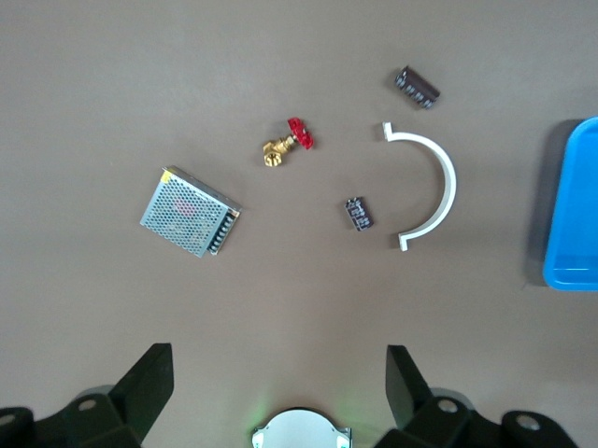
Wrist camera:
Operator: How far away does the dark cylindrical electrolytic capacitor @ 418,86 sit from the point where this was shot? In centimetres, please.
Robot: 49.6 centimetres.
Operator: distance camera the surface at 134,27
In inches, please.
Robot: 20.4 inches.
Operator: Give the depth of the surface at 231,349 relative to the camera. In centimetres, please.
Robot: 66.2 centimetres.
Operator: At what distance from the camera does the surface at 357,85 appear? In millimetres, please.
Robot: 525 millimetres.
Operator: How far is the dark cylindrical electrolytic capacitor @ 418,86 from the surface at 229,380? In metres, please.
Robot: 0.596 metres.
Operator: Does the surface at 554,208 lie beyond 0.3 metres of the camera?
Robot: Yes.
